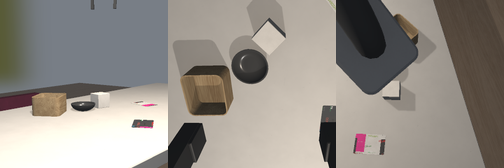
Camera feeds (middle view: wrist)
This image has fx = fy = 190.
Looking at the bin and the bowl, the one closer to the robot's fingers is the bowl.
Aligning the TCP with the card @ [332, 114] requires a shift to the right.
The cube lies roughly 28.8 cm from the fingertips.
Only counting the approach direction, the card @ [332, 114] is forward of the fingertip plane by 32.5 cm.
